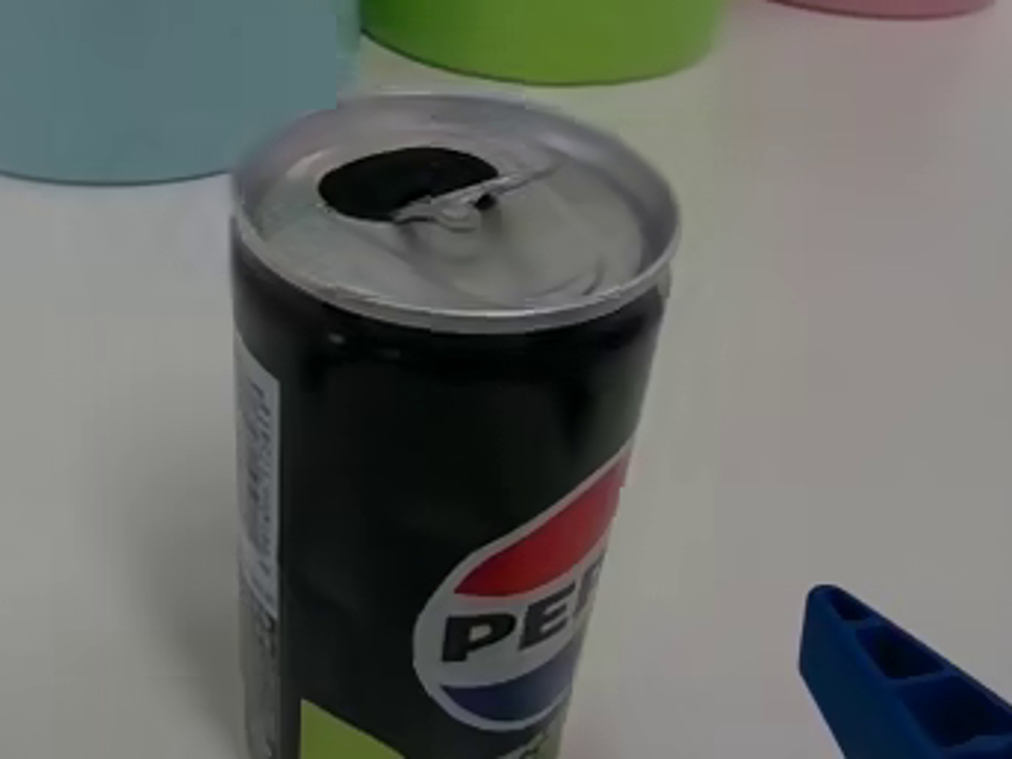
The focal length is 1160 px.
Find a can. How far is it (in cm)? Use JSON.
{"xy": [444, 367], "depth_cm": 11.9}
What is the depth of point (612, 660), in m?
0.205
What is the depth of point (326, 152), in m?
0.147
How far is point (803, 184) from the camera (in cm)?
36.0
